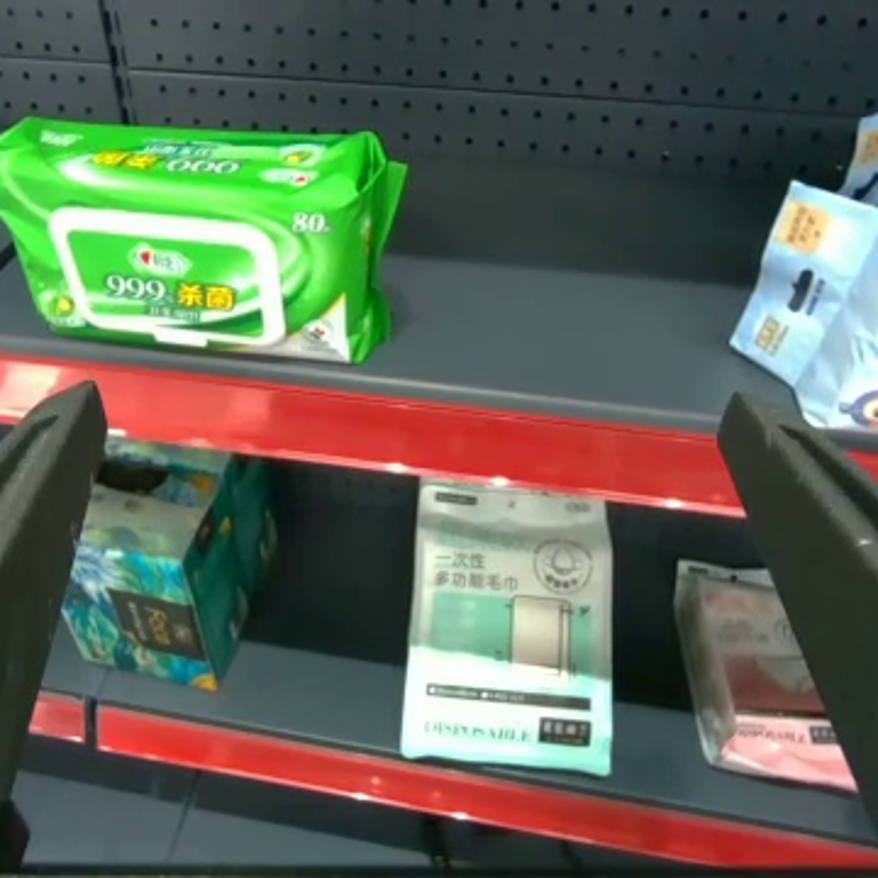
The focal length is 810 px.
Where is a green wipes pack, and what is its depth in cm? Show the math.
Pixel: (198, 235)
Edges: (11, 230), (382, 249)
Span in the image = sqrt((382 - 11)^2 + (249 - 230)^2) = 371 px
Actual span ≈ 18.9 cm
Distance from the camera = focal length * actual span / span in the image = 810 * 18.9 / 371 = 41.3 cm
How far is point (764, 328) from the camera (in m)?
0.417
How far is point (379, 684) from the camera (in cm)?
73.5
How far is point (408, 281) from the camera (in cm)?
49.7
